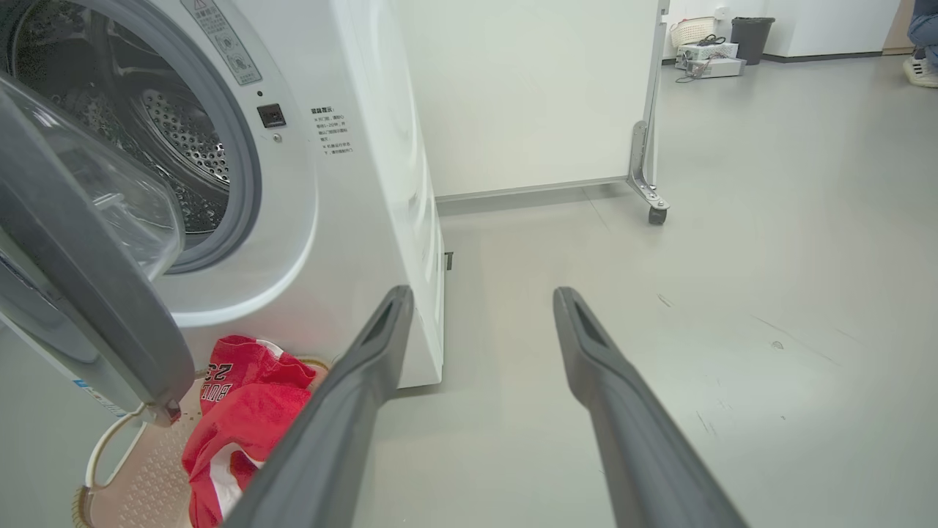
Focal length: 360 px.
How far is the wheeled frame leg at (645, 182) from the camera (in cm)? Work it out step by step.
Real span ≈ 24.3 cm
Opposite edges: (633, 137), (656, 224)
Span in the image = √((656 - 633)² + (224 - 137)²) = 90 px
Distance = focal length × real span / span in the image = 360 × 24.3 / 90 = 97.2 cm
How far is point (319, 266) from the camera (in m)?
0.41
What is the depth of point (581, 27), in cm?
78.4
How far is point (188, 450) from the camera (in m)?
0.41
